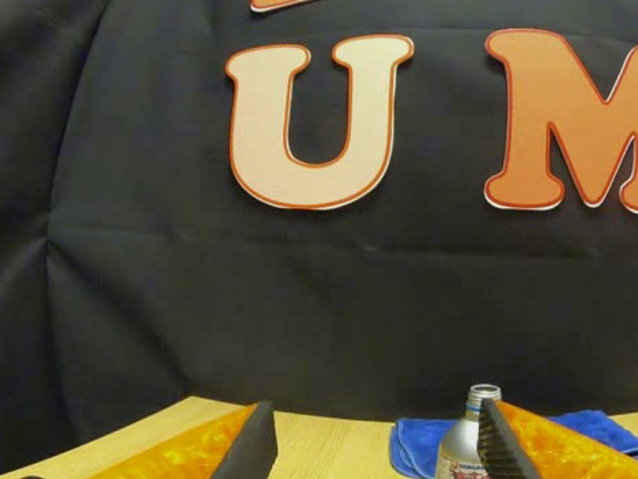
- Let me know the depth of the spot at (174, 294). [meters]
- Depth: 0.692 meters.
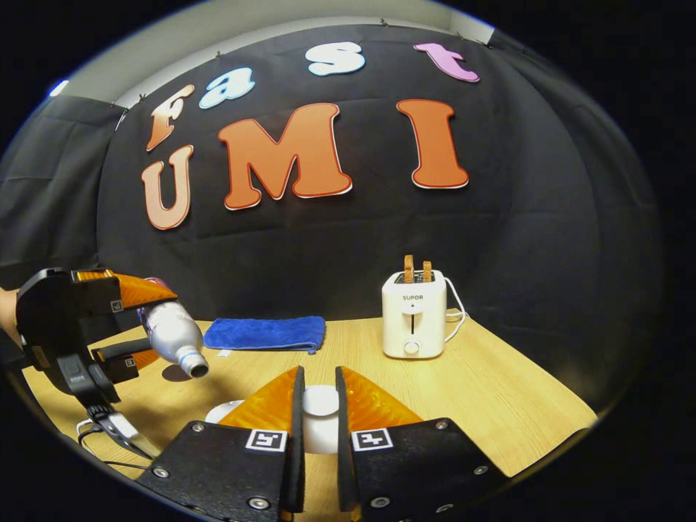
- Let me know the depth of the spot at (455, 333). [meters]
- Depth: 0.486 meters.
